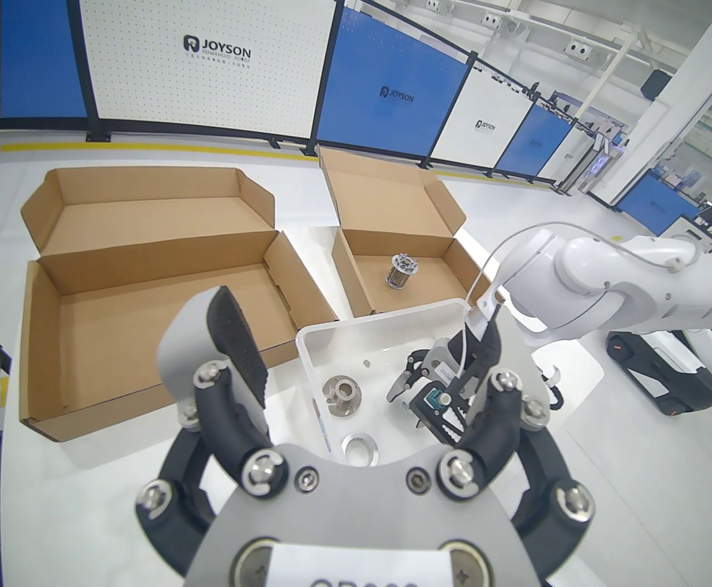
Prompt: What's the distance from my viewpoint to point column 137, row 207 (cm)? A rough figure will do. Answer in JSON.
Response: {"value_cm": 47}

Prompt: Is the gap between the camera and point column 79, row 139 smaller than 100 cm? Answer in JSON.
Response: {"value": false}

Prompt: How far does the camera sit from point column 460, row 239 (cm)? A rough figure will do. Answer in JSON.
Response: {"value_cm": 80}

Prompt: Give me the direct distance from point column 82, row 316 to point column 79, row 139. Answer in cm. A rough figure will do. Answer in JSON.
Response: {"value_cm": 203}

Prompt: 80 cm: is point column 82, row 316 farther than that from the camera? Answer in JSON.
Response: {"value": false}

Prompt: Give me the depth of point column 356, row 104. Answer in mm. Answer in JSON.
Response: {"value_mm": 2010}

